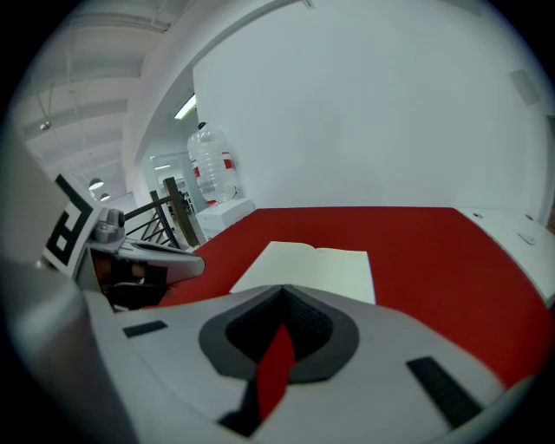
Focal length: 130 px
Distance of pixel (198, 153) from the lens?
0.642 m.
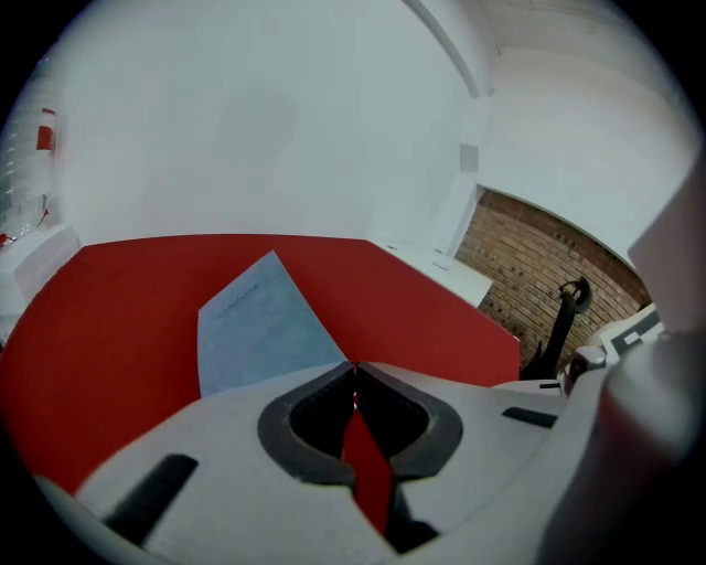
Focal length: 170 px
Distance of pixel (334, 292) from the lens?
0.359 m.
